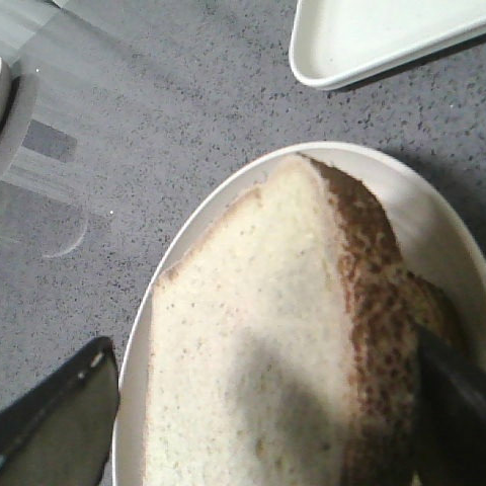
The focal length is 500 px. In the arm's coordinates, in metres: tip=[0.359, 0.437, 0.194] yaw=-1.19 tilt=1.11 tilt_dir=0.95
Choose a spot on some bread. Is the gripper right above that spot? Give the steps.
Bread: pixel (284, 375)
Going straight down, the gripper lands at: (262, 368)
Error right in the picture ≈ 0.008 m
Error up in the picture ≈ -0.003 m
Picture right, in the arm's axes = (cos(yaw), sin(yaw)) = (cos(-1.19), sin(-1.19)) = (0.372, -0.928)
Picture up, in the arm's axes = (-sin(yaw), cos(yaw)) = (0.928, 0.372)
Move = error right × picture right + error up × picture up = 0.008 × (0.372, -0.928) + (-0.003) × (0.928, 0.372) = (0.000, -0.009) m
New position = tip + move = (0.359, 0.437) + (0.000, -0.009) = (0.359, 0.428) m
Distance to move = √(0.000² + (-0.009)²) = 0.009 m
Lined up (within 0.02 m)? 0.009 < 0.02, so yes
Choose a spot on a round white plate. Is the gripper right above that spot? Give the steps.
Round white plate: pixel (440, 250)
Going straight down, the gripper lands at: (262, 368)
Error right in the picture ≈ 0.019 m
Error up in the picture ≈ 0.043 m
Picture right, in the arm's axes = (cos(yaw), sin(yaw)) = (cos(-1.19), sin(-1.19)) = (0.372, -0.928)
Picture up, in the arm's axes = (-sin(yaw), cos(yaw)) = (0.928, 0.372)
Move = error right × picture right + error up × picture up = 0.019 × (0.372, -0.928) + 0.043 × (0.928, 0.372) = (0.047, -0.002) m
New position = tip + move = (0.359, 0.437) + (0.047, -0.002) = (0.406, 0.435) m
Distance to move = √(0.047² + (-0.002)²) = 0.047 m
Lined up (within 0.02 m)? 0.047 ≥ 0.02, so no
